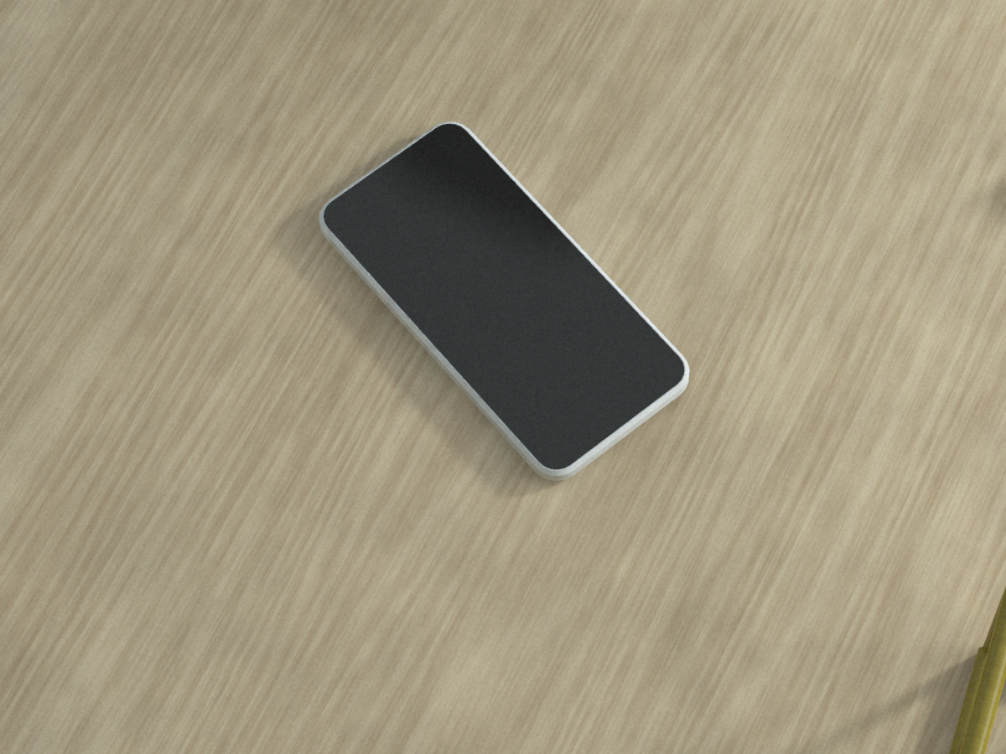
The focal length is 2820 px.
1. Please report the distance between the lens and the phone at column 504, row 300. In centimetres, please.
Around 112.9 cm.
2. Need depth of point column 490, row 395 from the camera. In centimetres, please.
I'd say 111.1 cm.
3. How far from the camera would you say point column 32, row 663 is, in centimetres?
Point column 32, row 663 sits about 107.5 cm away.
